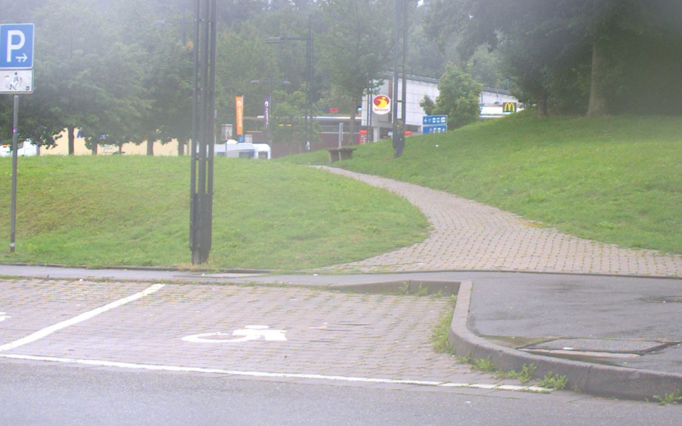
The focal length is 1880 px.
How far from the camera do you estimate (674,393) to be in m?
11.3

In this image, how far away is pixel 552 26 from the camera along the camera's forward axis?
45916 mm

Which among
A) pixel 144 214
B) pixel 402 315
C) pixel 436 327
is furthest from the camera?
pixel 144 214

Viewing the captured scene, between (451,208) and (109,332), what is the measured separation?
14.4 m

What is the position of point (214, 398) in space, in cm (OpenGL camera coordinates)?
(-79, -115, -1186)

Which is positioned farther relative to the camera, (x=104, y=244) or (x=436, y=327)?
(x=104, y=244)

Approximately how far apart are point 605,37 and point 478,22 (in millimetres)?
8960

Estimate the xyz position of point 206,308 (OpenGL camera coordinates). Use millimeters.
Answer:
(-1307, -924, -18377)

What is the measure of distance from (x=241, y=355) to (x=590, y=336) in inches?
105

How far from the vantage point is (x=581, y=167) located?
33.7 meters

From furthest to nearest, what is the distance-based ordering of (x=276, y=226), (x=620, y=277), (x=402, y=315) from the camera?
(x=276, y=226) → (x=620, y=277) → (x=402, y=315)

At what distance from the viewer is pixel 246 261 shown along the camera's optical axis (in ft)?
76.2

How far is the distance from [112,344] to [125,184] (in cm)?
1351

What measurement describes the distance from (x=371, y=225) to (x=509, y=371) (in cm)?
1275

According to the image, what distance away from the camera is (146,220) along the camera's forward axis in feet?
89.6

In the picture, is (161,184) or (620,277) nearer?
(620,277)

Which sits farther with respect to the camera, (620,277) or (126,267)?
(126,267)

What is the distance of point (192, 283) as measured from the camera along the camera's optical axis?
20.8 meters

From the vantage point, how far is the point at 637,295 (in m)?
17.6

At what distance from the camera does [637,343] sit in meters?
13.8

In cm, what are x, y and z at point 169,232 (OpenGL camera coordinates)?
(-240, -28, -2633)

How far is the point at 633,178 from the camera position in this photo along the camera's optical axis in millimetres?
30322

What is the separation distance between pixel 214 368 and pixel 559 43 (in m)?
35.9
